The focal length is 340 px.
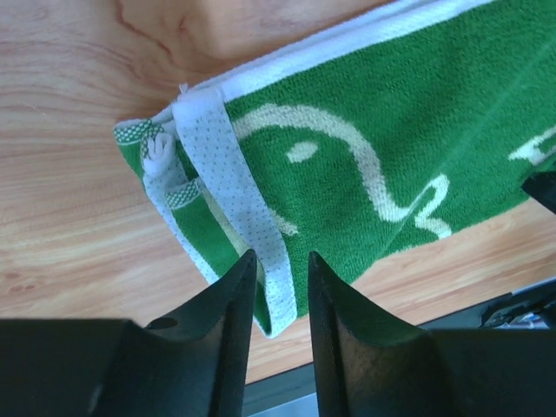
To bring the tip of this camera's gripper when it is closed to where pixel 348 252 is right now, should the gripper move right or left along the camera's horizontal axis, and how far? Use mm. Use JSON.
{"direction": "right", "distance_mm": 31}

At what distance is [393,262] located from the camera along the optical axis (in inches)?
9.78

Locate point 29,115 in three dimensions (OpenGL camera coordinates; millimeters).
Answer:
(-78, 29, -103)

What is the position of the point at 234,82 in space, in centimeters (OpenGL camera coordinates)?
(-1.5, 3.9, -10.3)

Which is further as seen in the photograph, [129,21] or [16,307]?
[16,307]

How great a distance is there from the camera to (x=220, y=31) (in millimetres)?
100

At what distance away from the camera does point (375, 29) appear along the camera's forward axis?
104 mm

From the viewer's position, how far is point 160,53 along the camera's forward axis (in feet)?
0.328

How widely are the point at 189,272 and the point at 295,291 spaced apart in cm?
6.1

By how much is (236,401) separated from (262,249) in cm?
6.6

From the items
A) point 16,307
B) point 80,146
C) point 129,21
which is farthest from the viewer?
point 16,307

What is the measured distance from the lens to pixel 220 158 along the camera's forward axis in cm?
11.3

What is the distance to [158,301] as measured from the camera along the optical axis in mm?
201

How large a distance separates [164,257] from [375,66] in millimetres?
131

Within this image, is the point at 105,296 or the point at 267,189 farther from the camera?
the point at 105,296

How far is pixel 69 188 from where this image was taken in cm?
12.6

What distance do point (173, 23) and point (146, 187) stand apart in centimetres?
5.3

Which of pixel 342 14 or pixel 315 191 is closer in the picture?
pixel 342 14

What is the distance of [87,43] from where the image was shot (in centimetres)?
9.3

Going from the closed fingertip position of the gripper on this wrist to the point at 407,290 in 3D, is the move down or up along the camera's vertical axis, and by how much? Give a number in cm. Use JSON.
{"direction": "down", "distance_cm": 5.0}

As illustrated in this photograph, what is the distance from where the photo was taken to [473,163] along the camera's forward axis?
15.6 centimetres

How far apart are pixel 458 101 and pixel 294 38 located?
6.5cm

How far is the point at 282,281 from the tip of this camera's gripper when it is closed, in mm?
15

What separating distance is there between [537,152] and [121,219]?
0.196 metres

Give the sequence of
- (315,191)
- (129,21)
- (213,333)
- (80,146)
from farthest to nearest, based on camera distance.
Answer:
(315,191) → (80,146) → (129,21) → (213,333)

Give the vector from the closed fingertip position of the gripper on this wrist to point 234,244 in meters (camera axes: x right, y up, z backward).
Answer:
(-0.021, 0.006, 0.000)

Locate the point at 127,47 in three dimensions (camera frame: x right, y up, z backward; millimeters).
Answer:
(-45, 47, -96)
